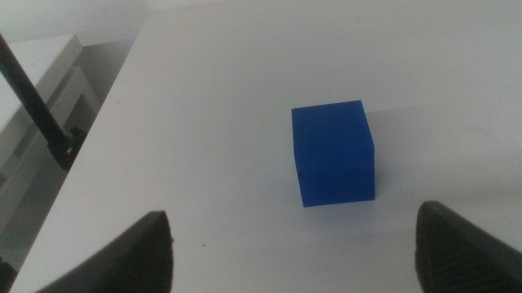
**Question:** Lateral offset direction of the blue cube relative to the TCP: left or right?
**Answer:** right

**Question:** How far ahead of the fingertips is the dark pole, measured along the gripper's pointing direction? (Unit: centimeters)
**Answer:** 30.5

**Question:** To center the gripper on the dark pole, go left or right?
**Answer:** left

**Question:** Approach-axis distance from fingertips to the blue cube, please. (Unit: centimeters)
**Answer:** 11.2

